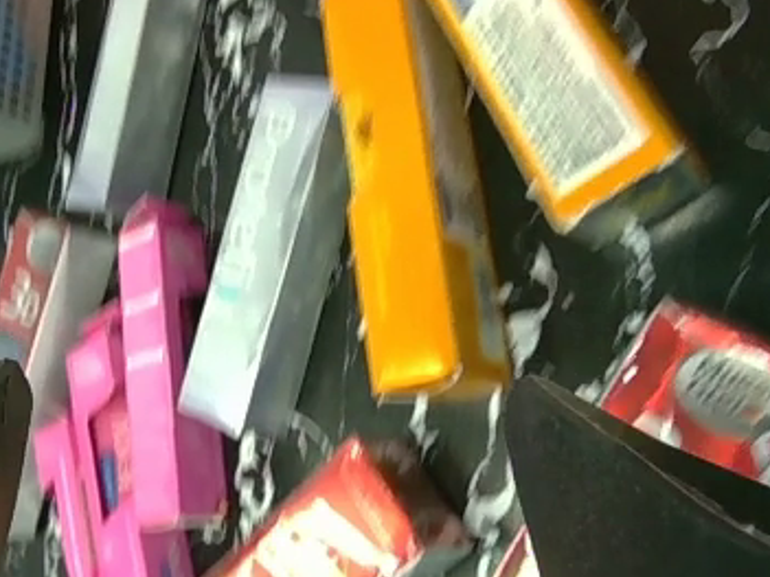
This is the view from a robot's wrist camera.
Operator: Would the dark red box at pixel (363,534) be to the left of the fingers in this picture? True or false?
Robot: false
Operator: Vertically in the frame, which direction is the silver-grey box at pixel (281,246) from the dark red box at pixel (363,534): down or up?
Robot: up
